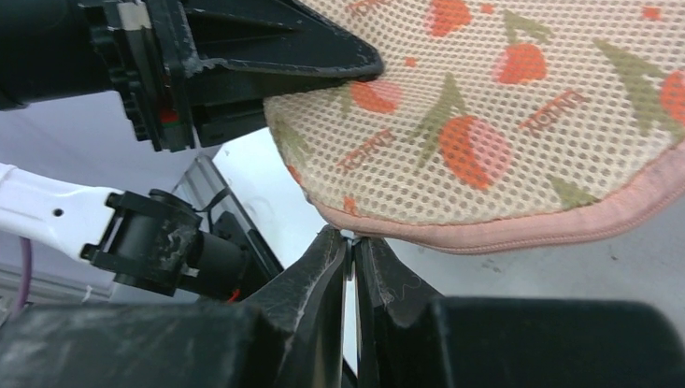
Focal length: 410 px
**Of the spot at (323, 107) and the spot at (454, 161), which is a longer way from the camera?**
spot at (323, 107)

**Please report the distance between the lens and the spot at (75, 54). In centimetres, please.**
13.6

**What's the distance to the spot at (75, 286) from the camera position in centimetres?**
65.6

